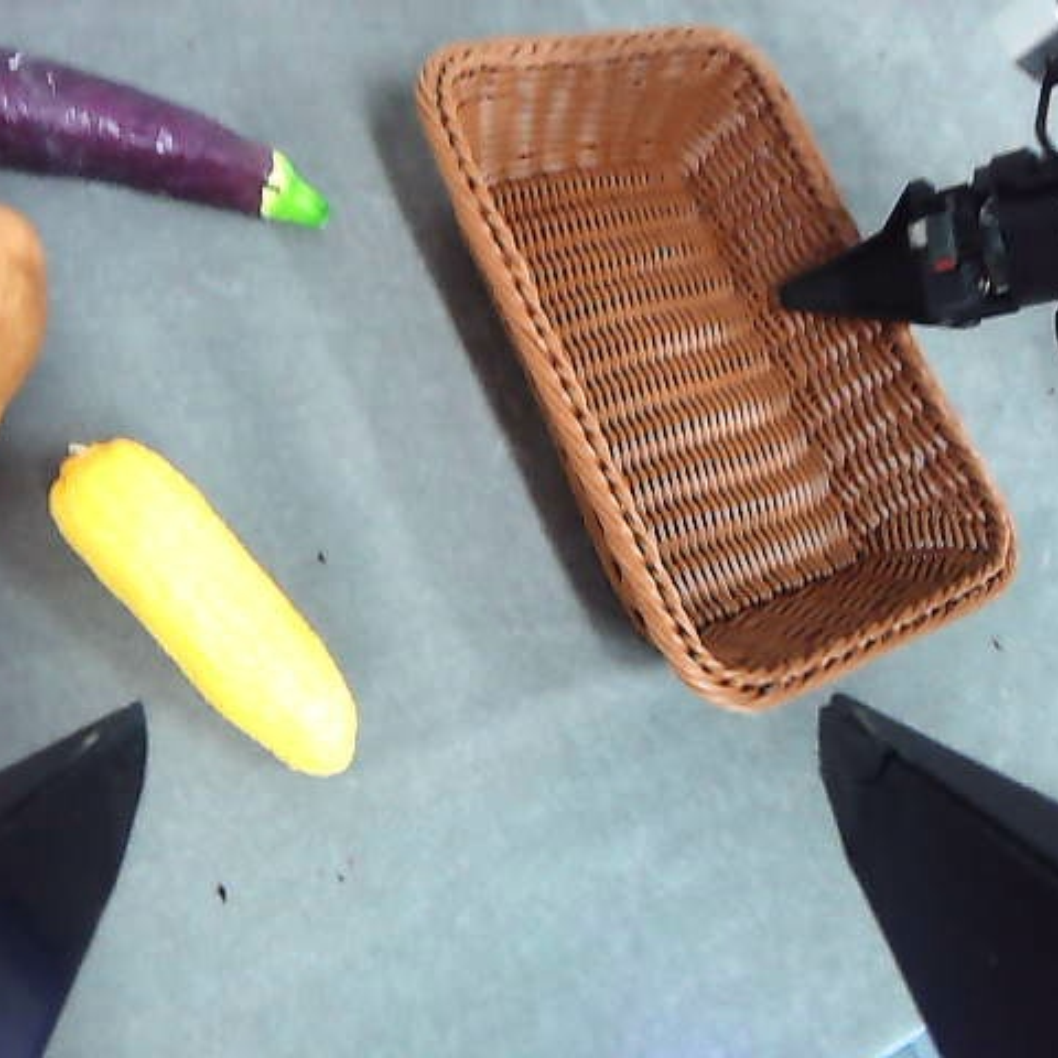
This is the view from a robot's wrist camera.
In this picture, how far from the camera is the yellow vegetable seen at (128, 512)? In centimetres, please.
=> 31.6 cm from the camera.
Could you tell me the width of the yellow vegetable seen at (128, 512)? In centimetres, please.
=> Maybe 3.9 cm.
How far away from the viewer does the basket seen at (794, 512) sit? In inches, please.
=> About 18.6 in.
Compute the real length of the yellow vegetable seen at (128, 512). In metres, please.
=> Around 0.135 m long.
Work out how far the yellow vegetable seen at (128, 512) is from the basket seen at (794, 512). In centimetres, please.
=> Looks like 30.1 cm.
